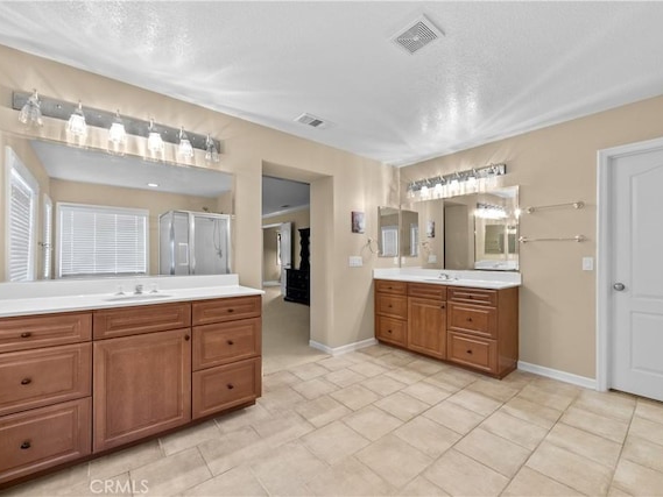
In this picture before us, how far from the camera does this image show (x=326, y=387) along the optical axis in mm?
2844

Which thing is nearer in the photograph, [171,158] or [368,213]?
[171,158]

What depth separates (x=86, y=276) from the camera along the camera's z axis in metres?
2.28

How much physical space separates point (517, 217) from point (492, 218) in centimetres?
29

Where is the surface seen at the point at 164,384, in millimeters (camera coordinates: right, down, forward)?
(-1050, 864, 2051)

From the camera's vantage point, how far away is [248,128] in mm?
3022

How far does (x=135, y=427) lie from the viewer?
1946mm

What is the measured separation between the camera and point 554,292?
294 cm

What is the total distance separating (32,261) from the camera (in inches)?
83.0

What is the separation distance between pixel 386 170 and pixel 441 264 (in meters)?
1.49

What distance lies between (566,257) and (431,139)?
1.79 metres

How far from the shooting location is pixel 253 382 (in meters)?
2.42

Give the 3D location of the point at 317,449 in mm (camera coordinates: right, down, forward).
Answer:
(-80, 1233, 1942)

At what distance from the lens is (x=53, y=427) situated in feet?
5.68

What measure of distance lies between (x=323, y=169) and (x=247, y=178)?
3.31 feet

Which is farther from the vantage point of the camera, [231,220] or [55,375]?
[231,220]

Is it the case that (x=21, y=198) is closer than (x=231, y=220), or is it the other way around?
(x=21, y=198)

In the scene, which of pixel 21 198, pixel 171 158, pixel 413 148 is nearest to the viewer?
pixel 21 198

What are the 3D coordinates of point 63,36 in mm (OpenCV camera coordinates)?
(-1577, -1254, 1936)

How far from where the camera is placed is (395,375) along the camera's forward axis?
308cm

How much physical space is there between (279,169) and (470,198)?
2.22 meters

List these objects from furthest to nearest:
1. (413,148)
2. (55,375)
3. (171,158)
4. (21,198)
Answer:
1. (413,148)
2. (171,158)
3. (21,198)
4. (55,375)

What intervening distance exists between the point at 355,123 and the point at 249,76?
1155mm
